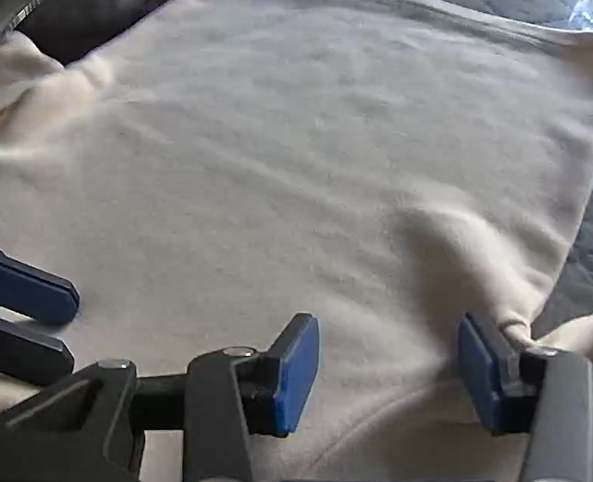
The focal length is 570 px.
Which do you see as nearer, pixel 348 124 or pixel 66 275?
pixel 66 275

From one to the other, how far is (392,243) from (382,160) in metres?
0.046

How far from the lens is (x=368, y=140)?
9.75 inches

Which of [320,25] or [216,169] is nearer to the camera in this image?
[216,169]

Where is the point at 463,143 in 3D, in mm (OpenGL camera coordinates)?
(73, 43, -239)

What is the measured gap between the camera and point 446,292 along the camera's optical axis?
7.40 inches

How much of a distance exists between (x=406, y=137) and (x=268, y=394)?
172 millimetres

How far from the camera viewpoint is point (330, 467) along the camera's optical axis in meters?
0.155

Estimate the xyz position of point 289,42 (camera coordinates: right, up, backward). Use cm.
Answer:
(-0.6, 11.3, -31.1)

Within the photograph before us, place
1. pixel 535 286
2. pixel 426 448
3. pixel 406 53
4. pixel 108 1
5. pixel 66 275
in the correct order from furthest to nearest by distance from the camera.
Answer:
pixel 108 1, pixel 406 53, pixel 66 275, pixel 535 286, pixel 426 448

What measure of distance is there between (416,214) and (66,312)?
13.8cm

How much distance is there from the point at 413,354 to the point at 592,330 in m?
0.060

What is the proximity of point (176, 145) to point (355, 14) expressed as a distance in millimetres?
145

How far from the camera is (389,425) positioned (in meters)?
0.162

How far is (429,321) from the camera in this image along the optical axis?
183 millimetres

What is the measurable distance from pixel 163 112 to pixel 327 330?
15.2 cm

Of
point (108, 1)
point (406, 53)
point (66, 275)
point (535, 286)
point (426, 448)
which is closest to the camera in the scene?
point (426, 448)

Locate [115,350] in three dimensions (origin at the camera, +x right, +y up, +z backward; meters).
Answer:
(-0.065, -0.039, -0.192)

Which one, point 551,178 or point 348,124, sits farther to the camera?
point 348,124

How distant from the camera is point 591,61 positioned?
0.262m

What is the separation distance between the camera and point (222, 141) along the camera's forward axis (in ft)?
0.851

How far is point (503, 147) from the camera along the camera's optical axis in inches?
9.18

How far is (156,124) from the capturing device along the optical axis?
274mm
